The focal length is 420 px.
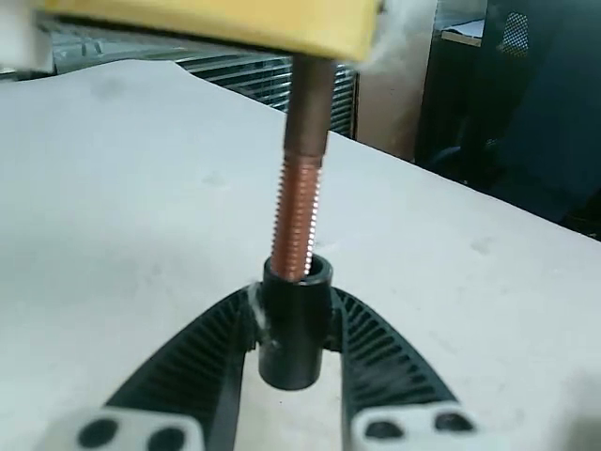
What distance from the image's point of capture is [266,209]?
38.0cm

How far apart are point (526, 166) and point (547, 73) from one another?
3.92 inches

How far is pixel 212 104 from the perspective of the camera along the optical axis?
0.576 meters

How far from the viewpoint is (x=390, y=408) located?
85 millimetres

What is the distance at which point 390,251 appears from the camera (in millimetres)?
350

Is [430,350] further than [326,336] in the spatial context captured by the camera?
Yes

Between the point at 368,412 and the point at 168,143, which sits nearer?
the point at 368,412

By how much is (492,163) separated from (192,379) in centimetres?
51.7

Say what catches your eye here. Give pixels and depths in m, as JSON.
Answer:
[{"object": "black sleeve", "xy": [296, 329], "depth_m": 0.119}]

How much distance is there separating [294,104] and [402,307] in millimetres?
221

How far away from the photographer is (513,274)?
34.2 cm

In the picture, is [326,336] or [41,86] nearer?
[326,336]

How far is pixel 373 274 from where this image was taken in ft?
1.059

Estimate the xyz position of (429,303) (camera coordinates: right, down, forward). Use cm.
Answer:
(8.6, 5.6, 30.4)

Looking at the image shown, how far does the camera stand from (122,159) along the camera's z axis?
16.76 inches

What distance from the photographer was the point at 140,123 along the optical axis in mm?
500

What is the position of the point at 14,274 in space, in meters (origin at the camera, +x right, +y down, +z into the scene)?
(-0.195, 0.033, 0.281)

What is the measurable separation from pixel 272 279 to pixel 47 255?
0.254 m
